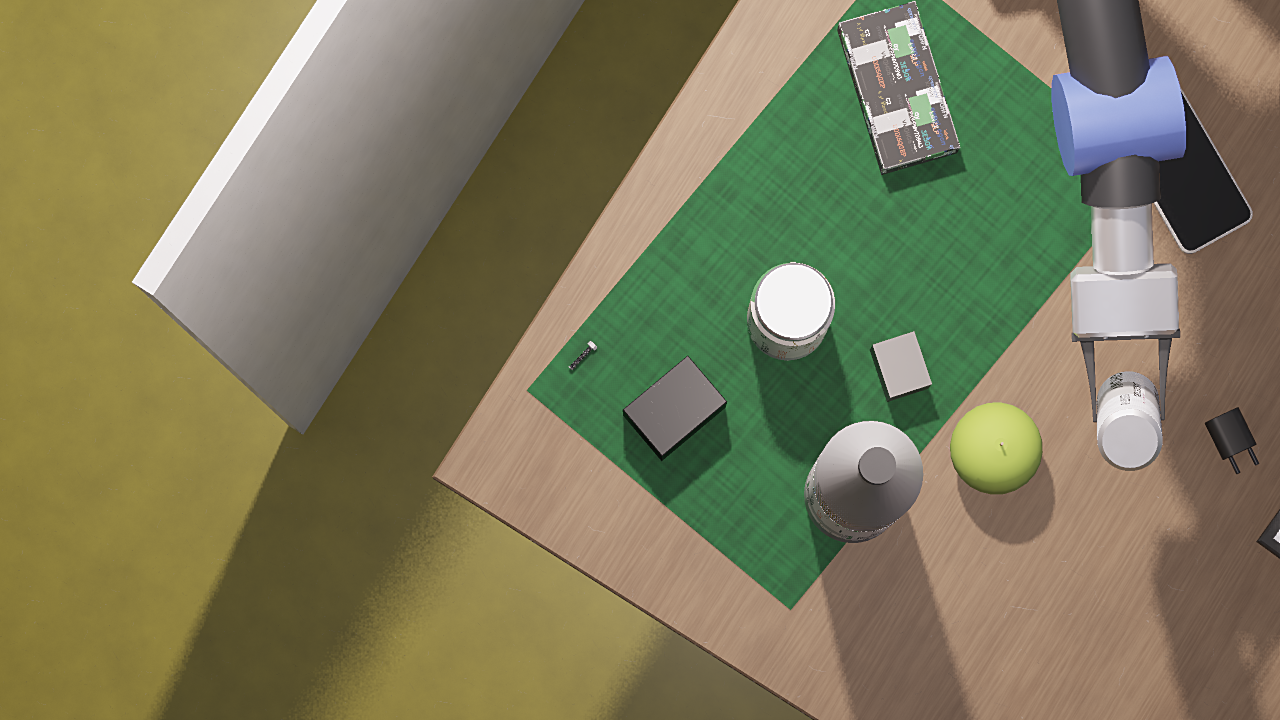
Is the box seen at (674, 408) more distant from the camera than 1.6m? Answer: yep
Please tell me the depth of the can seen at (1129, 421) as seen from the camera. (Unit: m) Answer: 2.63m
The box seen at (674, 408) is how far from point (938, 100), in m? Answer: 0.37m
